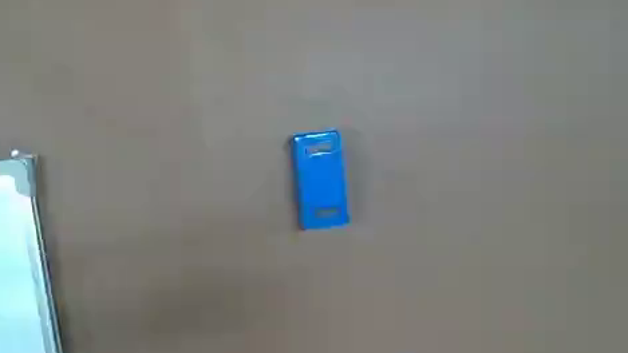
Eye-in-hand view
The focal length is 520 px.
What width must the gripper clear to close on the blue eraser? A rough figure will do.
I'd estimate 5 cm.
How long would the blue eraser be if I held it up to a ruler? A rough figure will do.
Looks like 11 cm.
